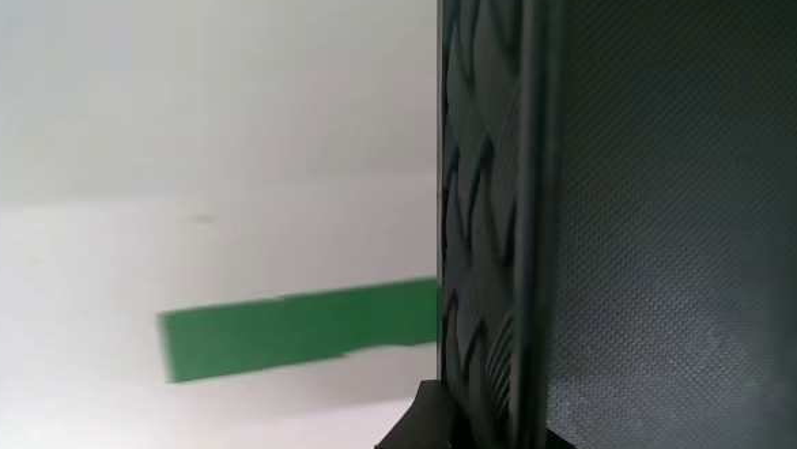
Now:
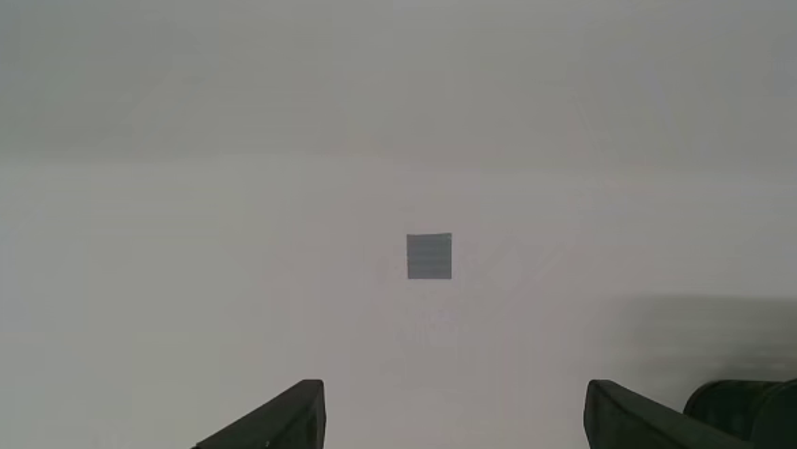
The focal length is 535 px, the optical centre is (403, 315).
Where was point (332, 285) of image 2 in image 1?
out of view
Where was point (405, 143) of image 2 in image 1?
out of view
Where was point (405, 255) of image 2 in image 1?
out of view
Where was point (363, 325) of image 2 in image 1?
out of view
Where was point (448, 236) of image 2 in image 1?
out of view
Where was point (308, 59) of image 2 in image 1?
out of view
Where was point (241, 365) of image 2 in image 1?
out of view
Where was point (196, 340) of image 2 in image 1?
out of view
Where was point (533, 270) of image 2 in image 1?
out of view
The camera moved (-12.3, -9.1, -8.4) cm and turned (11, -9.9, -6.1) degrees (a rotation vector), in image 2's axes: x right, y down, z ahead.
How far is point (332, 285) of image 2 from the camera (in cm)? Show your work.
Same point in image 1: out of view, so can't triangulate
Estimated depth ≈ 28.1 cm
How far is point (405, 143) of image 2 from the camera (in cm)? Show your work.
Same point in image 1: out of view, so can't triangulate
Estimated depth ≈ 28.5 cm
